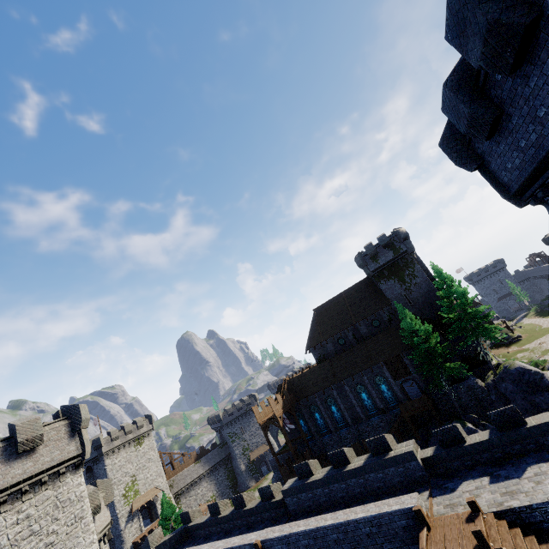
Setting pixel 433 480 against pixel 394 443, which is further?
pixel 394 443

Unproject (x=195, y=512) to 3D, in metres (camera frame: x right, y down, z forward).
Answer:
(-7.26, 21.77, 25.11)

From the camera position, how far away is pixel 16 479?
17125mm

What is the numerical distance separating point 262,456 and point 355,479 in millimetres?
58683

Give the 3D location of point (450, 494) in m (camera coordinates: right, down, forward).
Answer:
(8.64, 10.79, 13.46)

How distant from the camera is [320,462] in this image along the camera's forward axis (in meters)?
37.3

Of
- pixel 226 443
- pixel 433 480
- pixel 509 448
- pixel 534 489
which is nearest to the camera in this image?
pixel 534 489

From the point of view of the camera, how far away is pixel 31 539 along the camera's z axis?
1653 cm

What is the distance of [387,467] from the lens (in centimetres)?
1627

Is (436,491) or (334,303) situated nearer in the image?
(436,491)

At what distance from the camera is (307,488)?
18.6 m

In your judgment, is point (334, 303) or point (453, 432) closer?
point (453, 432)

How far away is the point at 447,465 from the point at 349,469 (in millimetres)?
5566

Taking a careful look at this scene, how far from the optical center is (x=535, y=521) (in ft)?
35.1

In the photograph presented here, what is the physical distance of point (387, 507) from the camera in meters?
13.2

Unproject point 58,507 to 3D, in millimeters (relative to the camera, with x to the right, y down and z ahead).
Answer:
(-14245, 15378, 18125)

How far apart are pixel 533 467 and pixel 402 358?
77.8 feet

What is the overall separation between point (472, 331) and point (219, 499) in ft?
202

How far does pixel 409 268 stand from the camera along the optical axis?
38.4m

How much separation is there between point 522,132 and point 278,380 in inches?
3134

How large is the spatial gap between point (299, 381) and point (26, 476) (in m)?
33.0

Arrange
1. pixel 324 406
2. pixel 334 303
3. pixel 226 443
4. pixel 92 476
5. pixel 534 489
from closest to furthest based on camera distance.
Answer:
pixel 534 489
pixel 324 406
pixel 334 303
pixel 92 476
pixel 226 443

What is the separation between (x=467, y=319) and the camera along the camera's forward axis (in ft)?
98.7
